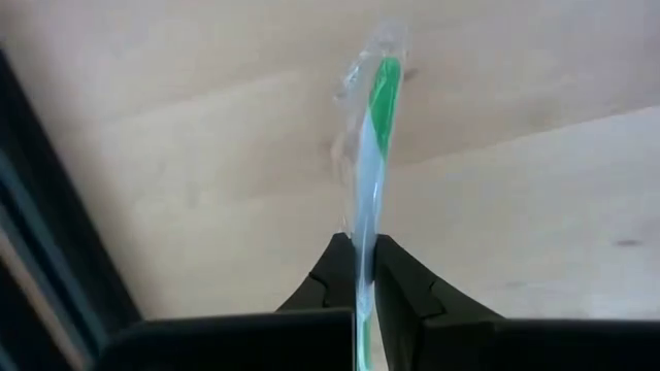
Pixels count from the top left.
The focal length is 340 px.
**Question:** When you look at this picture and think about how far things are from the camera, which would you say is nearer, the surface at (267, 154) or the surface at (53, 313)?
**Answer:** The surface at (267, 154) is closer to the camera.

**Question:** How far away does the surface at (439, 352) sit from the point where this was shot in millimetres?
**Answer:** Looks like 51 millimeters.

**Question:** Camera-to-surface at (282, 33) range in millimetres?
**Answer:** 115 millimeters or so.

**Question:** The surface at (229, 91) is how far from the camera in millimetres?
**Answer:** 124 millimeters from the camera.

